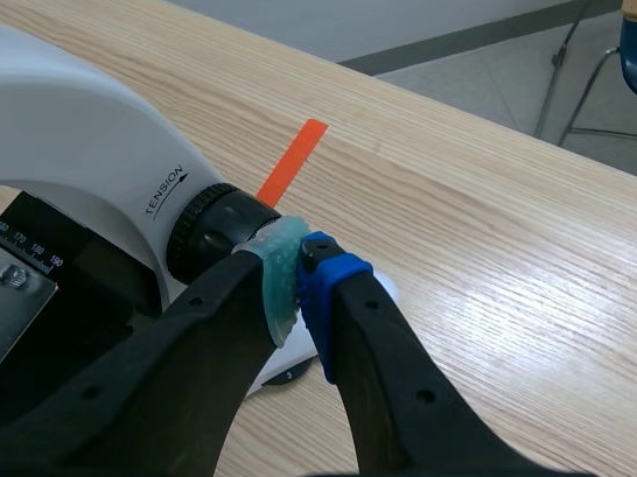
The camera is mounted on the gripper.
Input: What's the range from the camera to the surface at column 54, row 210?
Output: About 187 millimetres.
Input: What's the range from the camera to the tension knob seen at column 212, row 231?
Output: About 208 millimetres.
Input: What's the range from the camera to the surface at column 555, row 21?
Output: About 1341 millimetres.
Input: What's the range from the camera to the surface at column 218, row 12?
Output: About 1047 millimetres.
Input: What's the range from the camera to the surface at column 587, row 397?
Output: About 301 millimetres.
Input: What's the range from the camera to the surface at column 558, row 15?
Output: About 1320 millimetres.
